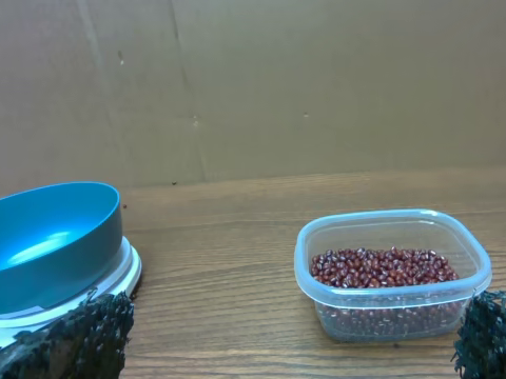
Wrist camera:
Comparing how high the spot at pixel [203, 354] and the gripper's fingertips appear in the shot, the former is lower.
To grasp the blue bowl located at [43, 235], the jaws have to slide left.
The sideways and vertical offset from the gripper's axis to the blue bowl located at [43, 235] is 29.9 cm left and 14.3 cm down.
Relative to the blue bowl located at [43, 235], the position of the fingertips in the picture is lower.
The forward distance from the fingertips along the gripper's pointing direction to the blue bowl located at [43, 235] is 26.1 cm.
